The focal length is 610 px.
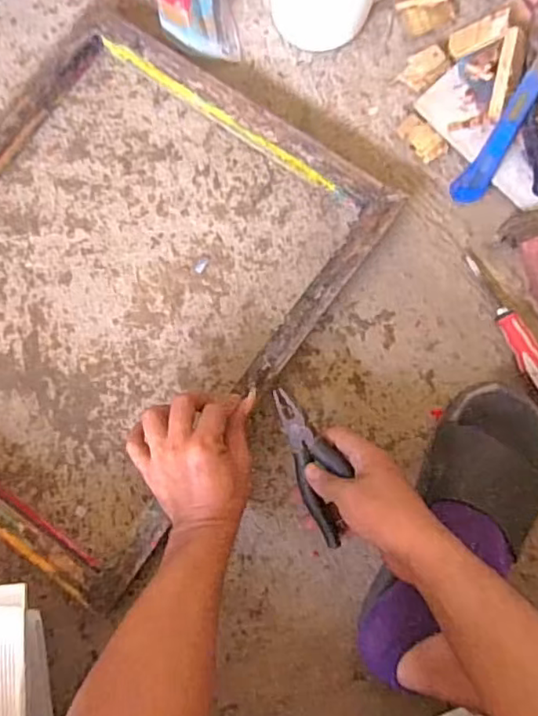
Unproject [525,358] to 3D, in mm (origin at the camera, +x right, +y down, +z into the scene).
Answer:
(245, -1, 627)

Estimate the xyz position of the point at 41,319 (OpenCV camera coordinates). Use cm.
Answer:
(-24.1, -4.2, 62.3)

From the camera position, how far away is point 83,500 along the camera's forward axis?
60.5 cm

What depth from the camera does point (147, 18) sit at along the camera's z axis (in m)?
0.682

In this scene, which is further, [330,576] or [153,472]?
[330,576]

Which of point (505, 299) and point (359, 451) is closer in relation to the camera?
point (359, 451)

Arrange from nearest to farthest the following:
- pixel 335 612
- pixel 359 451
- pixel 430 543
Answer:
pixel 430 543 → pixel 359 451 → pixel 335 612

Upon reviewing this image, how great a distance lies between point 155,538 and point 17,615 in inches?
5.37

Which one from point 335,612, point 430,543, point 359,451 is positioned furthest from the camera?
point 335,612

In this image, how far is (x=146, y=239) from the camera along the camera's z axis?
25.27 inches

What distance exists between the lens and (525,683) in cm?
39.9

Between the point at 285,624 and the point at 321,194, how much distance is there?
437mm

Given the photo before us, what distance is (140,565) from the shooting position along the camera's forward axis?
56.8 centimetres

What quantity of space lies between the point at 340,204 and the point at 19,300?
0.355m

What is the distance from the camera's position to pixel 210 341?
0.636 meters

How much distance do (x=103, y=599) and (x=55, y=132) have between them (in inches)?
18.96

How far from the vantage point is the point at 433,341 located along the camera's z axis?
651 millimetres

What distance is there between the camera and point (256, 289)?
64.7cm

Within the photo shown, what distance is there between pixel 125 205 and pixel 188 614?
41.2cm

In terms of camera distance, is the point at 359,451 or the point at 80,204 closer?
the point at 359,451

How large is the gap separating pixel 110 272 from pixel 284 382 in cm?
21.6

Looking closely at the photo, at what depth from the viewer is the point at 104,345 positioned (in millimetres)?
628

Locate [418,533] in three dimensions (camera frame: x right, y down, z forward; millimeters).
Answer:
(106, 128, 466)
